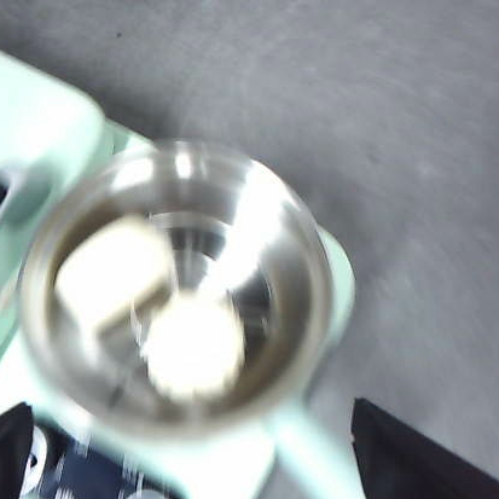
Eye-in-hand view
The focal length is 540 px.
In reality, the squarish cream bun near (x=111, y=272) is 4.3 centimetres wide.
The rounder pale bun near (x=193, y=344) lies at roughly 28.6 centimetres from the camera.
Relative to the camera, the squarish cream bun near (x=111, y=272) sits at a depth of 28.0 centimetres.
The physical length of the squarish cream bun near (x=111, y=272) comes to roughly 6.2 centimetres.
